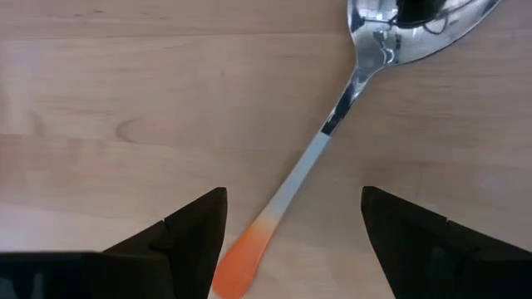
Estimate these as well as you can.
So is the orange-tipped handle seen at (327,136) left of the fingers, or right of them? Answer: Right, judging by the image.
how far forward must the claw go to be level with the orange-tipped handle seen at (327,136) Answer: Looks like 0.008 metres.
